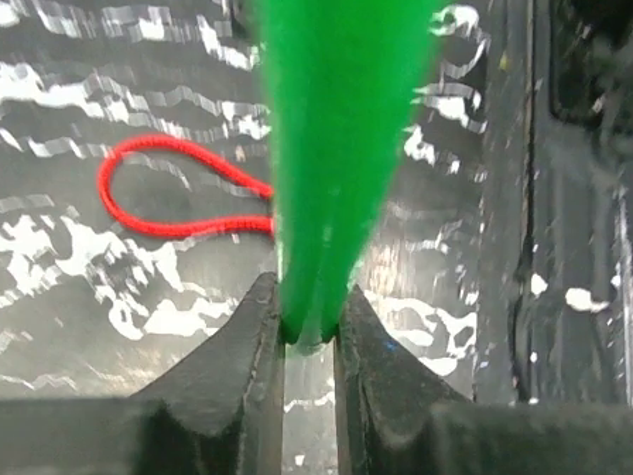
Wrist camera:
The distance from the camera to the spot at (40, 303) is 34.6 cm.
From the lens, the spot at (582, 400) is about 37.7 cm away.
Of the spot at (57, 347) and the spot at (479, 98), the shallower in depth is the spot at (57, 347).
